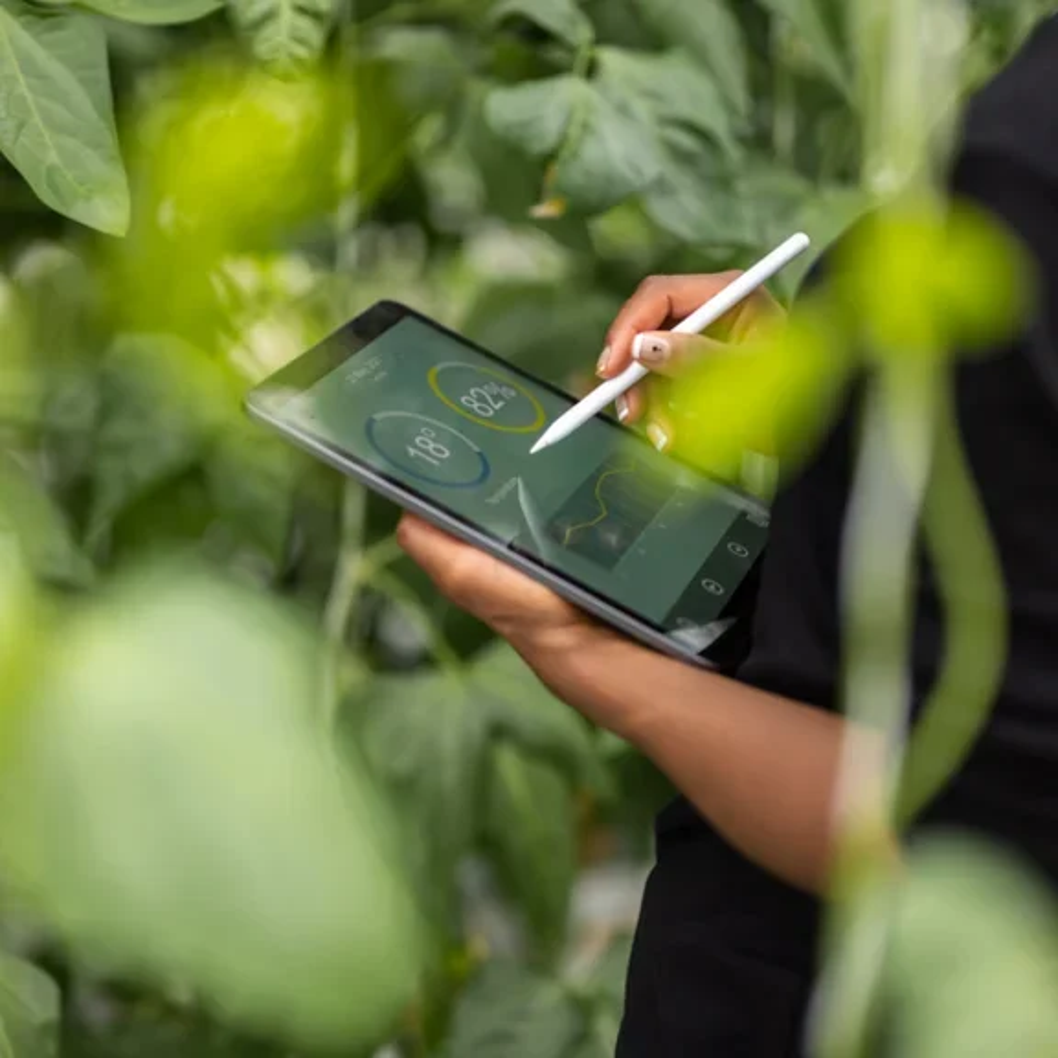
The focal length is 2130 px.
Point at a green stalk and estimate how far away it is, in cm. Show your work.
Pixel: (963, 623)
Endpoints: (904, 825), (952, 395)
Span in pixels = √((952 - 904)² + (825 - 395)²) = 433 px
Physical span ≈ 14.4 cm
Distance from the camera = focal length × physical span / span in pixels = 2130 × 14.4 / 433 = 70.8 cm
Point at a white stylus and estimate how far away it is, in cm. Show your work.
Pixel: (686, 327)
Endpoints: (531, 452), (807, 236)
Span in pixels = √((807 - 531)² + (452 - 236)²) = 350 px
Physical span ≈ 16.2 cm
Distance from the camera = focal length × physical span / span in pixels = 2130 × 16.2 / 350 = 98.6 cm
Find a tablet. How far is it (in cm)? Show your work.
Pixel: (518, 496)
Endpoints: (302, 357), (750, 603)
Span in pixels = √((750 - 302)² + (603 - 357)²) = 511 px
Physical span ≈ 24.4 cm
Distance from the camera = focal length × physical span / span in pixels = 2130 × 24.4 / 511 = 101.7 cm
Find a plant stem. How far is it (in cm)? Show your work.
Pixel: (877, 689)
Endpoints: (844, 1053), (899, 364)
Span in pixels = √((899 - 844)² + (1053 - 364)²) = 691 px
Physical span ≈ 20.1 cm
Distance from the camera = focal length × physical span / span in pixels = 2130 × 20.1 / 691 = 62.0 cm
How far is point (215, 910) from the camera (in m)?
0.49
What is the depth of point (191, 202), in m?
0.60
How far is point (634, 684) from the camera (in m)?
0.96
